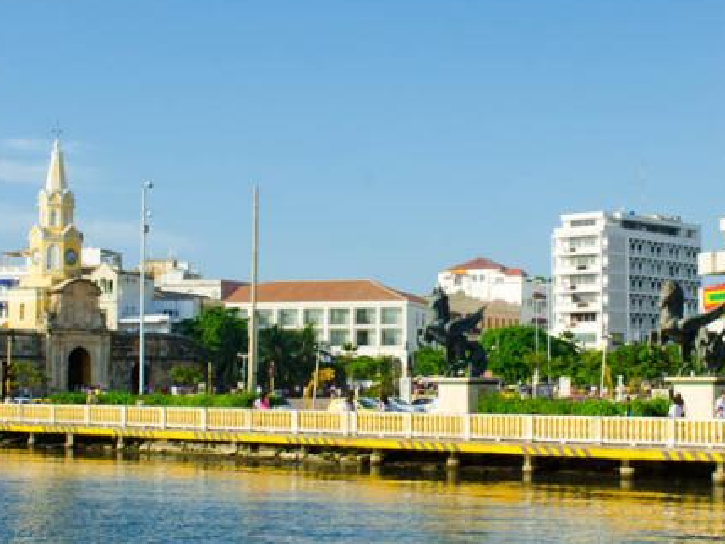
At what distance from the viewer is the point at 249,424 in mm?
54164

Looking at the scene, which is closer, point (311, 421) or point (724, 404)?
point (724, 404)

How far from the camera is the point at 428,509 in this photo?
34.9 metres

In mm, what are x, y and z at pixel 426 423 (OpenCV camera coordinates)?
(2313, 5449, 47593)

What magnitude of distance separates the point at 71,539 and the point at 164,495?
9.68 m

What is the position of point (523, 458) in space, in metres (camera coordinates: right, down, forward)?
(5.62, 6.54, 46.21)

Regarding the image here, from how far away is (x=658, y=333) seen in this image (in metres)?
44.3

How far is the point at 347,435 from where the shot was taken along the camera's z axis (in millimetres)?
49850

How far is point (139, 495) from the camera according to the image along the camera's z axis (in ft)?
128

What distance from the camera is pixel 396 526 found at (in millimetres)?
31108

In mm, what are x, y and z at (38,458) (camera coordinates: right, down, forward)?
(-13947, 8041, 57136)

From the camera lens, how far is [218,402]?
6004 cm

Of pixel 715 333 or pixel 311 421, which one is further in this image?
pixel 311 421

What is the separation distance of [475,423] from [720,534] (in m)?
17.3

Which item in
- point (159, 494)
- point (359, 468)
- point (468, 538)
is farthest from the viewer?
point (359, 468)

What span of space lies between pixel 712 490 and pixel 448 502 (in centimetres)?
828

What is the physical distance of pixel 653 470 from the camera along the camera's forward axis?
42623mm

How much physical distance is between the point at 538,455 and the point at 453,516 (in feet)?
35.9

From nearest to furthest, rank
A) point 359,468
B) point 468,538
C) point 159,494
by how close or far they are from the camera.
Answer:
1. point 468,538
2. point 159,494
3. point 359,468

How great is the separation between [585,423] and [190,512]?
14642 millimetres

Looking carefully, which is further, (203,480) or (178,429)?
(178,429)

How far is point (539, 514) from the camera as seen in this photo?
3339cm

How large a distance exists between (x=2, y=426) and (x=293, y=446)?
20.0 metres
